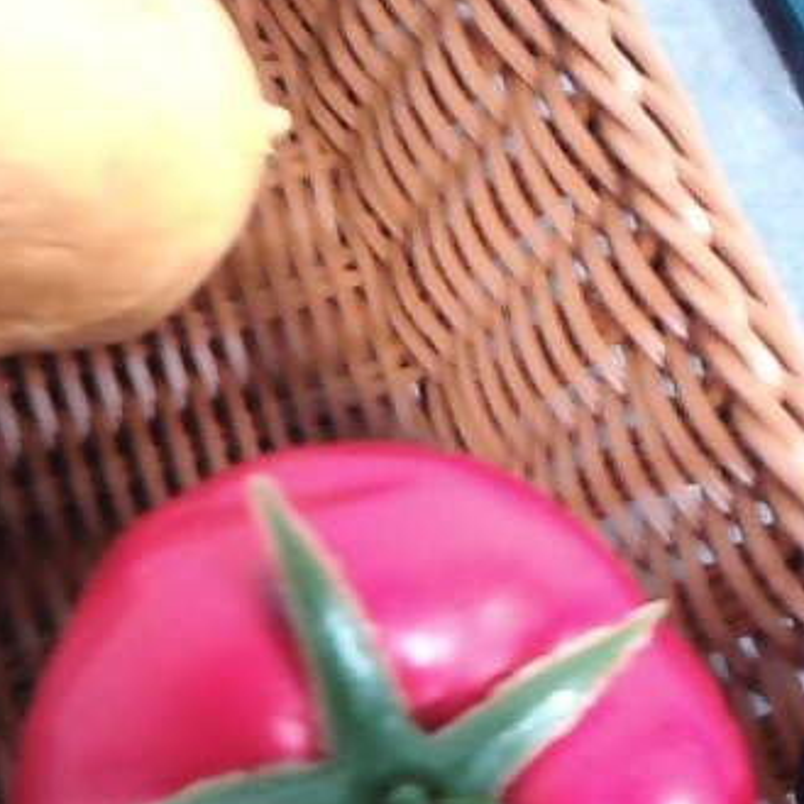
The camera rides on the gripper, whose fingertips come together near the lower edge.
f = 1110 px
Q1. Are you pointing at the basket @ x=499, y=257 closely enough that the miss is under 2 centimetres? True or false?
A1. False

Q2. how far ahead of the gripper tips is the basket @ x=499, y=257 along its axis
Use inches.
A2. Approximately 2.5 inches.

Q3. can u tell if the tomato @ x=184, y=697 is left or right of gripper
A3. That's left.

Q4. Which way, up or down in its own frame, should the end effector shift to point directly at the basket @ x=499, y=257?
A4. You'd move up.

